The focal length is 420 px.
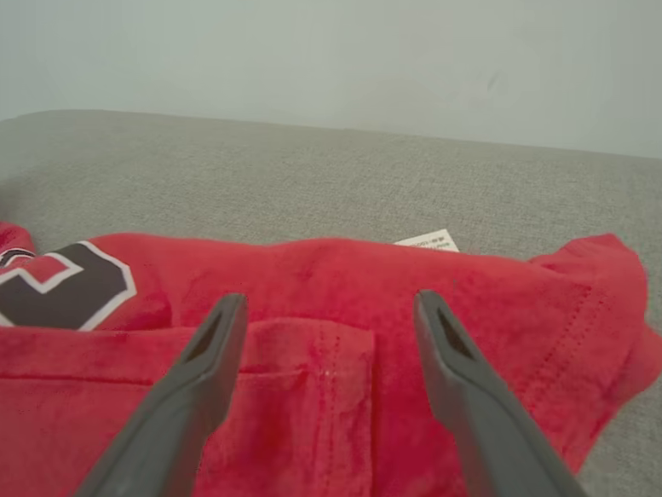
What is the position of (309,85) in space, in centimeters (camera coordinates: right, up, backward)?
(-2.4, 19.6, -52.5)

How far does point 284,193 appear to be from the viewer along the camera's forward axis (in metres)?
0.282

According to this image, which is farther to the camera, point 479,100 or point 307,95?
point 307,95

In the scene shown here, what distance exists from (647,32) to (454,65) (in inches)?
6.71

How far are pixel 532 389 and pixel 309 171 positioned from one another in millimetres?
224

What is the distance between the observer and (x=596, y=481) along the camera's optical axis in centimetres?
11.3

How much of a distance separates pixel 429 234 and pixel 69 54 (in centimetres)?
67.4

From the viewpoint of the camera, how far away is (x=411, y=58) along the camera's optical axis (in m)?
0.460

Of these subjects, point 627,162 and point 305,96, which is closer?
point 627,162

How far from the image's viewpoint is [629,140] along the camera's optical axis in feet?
1.354

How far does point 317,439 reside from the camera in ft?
0.380

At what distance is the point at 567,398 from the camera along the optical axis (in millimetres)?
118

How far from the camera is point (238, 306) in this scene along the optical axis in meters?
0.103

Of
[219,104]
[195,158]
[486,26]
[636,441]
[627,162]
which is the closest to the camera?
[636,441]

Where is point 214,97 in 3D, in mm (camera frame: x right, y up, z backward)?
(-157, 203, -591)

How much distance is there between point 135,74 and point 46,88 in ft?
0.681

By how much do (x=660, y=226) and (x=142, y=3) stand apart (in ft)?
2.010

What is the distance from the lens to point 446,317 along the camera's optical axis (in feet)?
0.314

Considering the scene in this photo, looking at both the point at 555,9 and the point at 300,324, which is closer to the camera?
the point at 300,324

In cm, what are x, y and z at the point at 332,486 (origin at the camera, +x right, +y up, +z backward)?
(0.1, -6.5, -10.7)

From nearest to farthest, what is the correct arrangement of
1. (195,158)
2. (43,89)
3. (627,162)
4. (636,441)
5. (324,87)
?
(636,441)
(627,162)
(195,158)
(324,87)
(43,89)

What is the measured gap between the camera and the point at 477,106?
458 mm

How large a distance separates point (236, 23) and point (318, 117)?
0.141m
